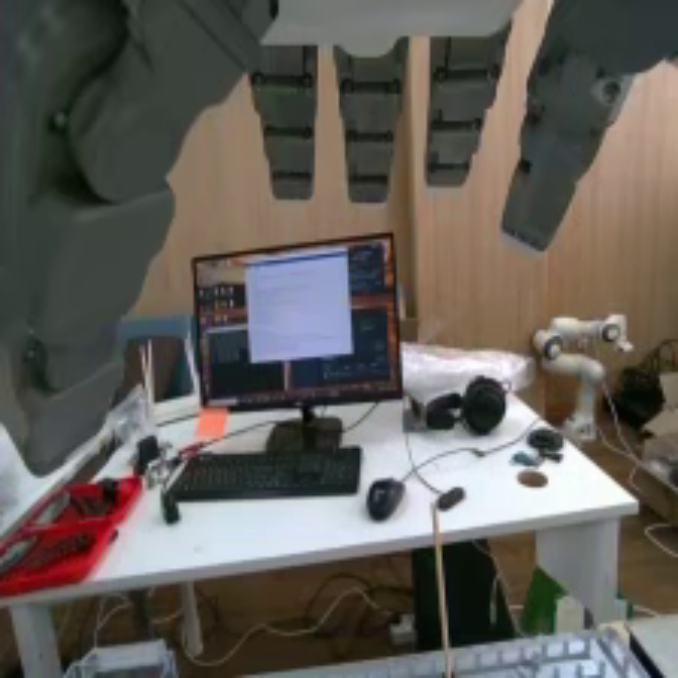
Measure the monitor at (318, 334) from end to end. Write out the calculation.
Actual span ≈ 50.9 cm
Opposite edges: (200, 342), (396, 329)
Span in pixels = √((396 − 200)² + (342 − 329)²) = 196 px
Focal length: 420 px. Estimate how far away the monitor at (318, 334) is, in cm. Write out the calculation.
Distance from the camera = focal length × actual span / span in pixels = 420 × 50.9 / 196 = 109.1 cm
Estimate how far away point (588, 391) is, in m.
2.360
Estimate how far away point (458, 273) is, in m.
2.479
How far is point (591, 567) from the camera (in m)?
0.765
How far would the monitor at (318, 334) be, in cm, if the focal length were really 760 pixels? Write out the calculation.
Distance from the camera = focal length × actual span / span in pixels = 760 × 50.9 / 196 = 197.4 cm
